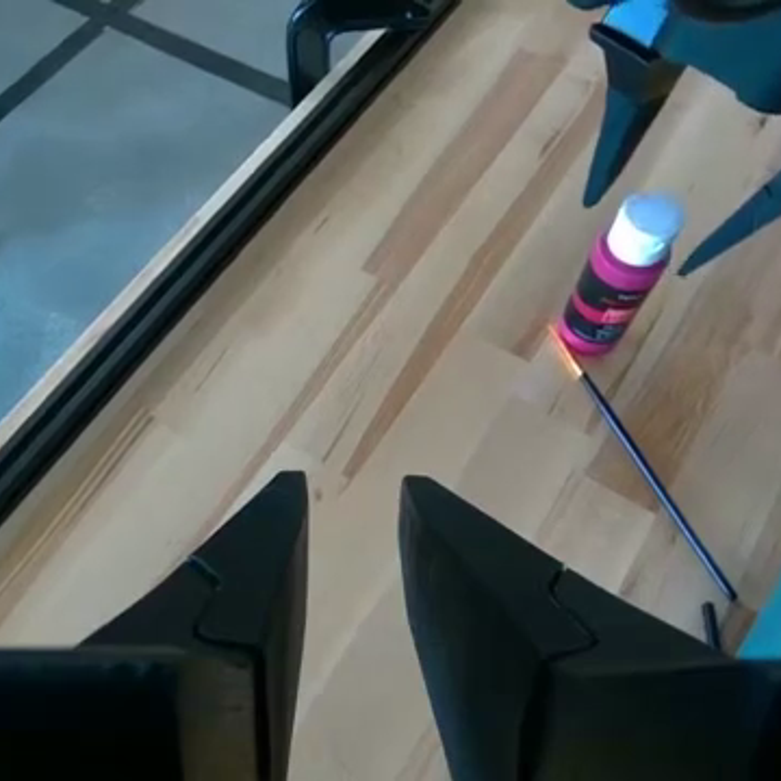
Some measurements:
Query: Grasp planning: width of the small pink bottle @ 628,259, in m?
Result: Best guess: 0.032 m.
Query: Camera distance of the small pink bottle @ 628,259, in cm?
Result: Somewhere near 31.6 cm.
